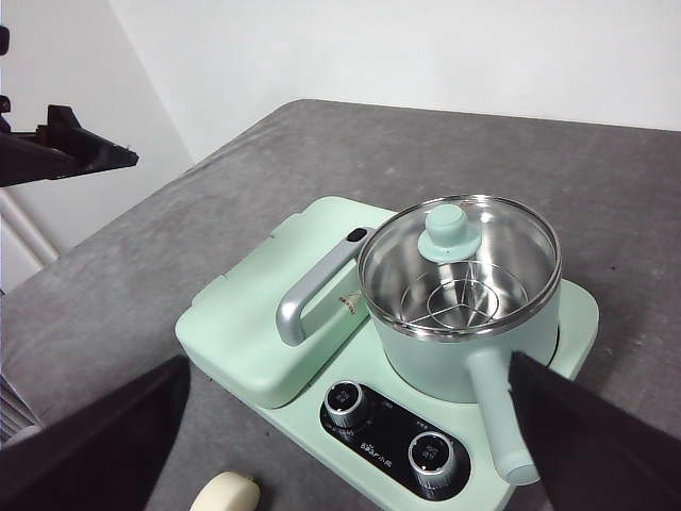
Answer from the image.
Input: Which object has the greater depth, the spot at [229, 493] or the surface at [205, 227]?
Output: surface at [205, 227]
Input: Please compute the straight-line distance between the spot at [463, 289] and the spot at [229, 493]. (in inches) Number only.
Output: 10.1
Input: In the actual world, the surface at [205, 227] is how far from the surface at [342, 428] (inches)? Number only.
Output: 19.6
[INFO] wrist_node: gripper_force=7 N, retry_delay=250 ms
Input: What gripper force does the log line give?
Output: The log line gives a gripper force of 7 N.
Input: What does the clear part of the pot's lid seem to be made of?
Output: It seems to be made of glass.
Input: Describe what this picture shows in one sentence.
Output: A pale green cooking appliance with a lidded pot on one side and a closed cover with a handle on the other sits on a dark grey surface, with dark gripper parts at the edges of the view.
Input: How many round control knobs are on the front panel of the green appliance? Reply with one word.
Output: Two
